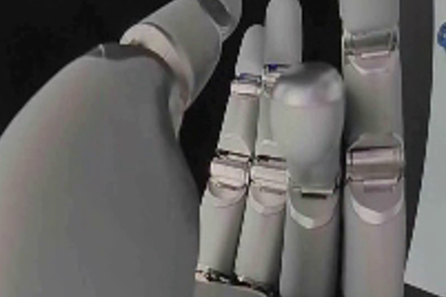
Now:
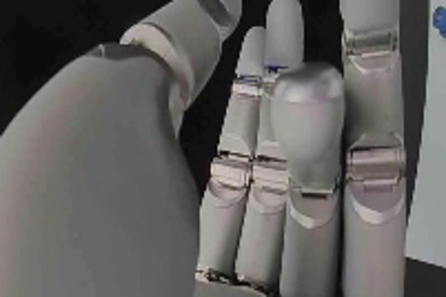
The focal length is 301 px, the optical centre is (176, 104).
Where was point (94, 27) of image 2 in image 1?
[92, 34]
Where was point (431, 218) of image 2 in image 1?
[433, 244]
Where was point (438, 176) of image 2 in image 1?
[440, 200]
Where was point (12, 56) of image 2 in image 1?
[8, 65]
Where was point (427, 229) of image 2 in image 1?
[428, 255]
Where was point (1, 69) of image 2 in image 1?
out of view
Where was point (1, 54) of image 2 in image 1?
out of view
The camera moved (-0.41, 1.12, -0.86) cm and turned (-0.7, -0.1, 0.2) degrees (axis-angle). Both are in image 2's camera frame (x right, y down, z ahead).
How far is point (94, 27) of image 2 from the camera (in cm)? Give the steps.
Same point in image 1: (92, 34)
Lens distortion: too large to triangulate
Depth by eye ≈ 61.0 cm
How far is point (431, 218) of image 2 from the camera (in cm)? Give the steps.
Same point in image 1: (433, 244)
Lens distortion: too large to triangulate
Depth by eye ≈ 18.0 cm
